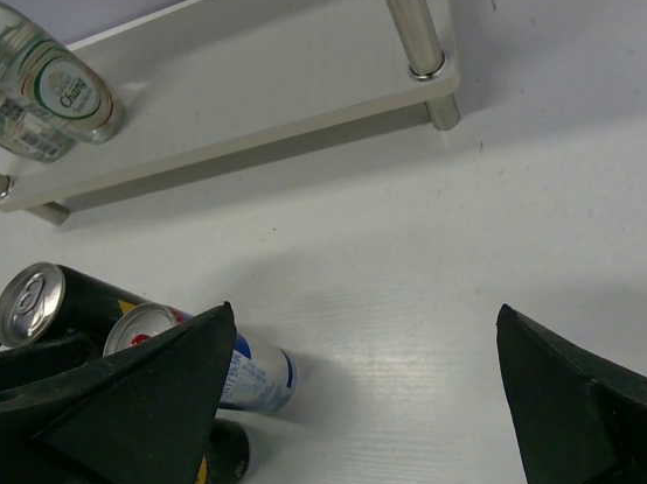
Camera view: the shelf post at pixel [417, 32] left or right of the gripper?
Answer:
Right.
How far is the shelf post at pixel [417, 32] in front of your fingers, counting only the direction they point?
Answer:
231 millimetres.
